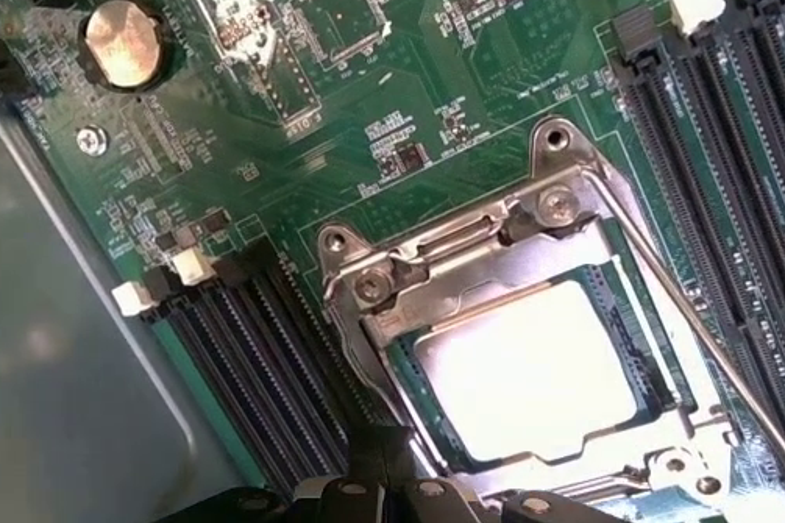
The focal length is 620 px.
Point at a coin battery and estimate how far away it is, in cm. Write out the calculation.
Pixel: (124, 44)
Edges: (104, 4), (151, 83)
Size in the image = √((151 − 104)² + (83 − 4)²) = 92 px
True size ≈ 2.1 cm
Depth = focal length × true size ÷ size in the image = 620 × 2.1 ÷ 92 = 14.2 cm
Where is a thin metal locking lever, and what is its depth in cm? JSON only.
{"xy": [693, 317], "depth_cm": 13.6}
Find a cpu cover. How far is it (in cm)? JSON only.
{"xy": [473, 245], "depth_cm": 13.9}
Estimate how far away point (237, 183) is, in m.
0.155
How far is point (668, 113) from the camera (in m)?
0.122
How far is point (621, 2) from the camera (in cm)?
12.1
